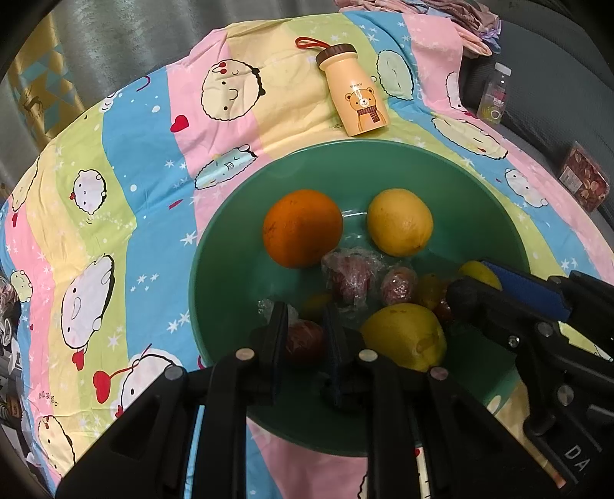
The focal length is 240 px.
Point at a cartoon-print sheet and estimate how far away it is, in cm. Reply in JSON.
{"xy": [131, 193], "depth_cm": 28.5}
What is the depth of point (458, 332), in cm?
14.1
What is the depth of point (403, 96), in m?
0.35
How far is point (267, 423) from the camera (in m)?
0.08
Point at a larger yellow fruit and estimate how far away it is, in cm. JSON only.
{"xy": [399, 222], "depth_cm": 16.7}
